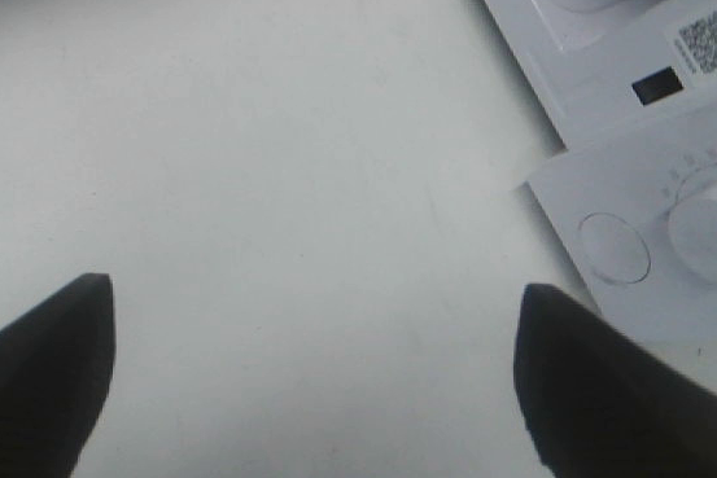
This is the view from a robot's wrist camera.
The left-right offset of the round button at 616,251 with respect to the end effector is 0.137 m right.
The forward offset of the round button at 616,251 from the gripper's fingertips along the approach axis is 0.159 m.
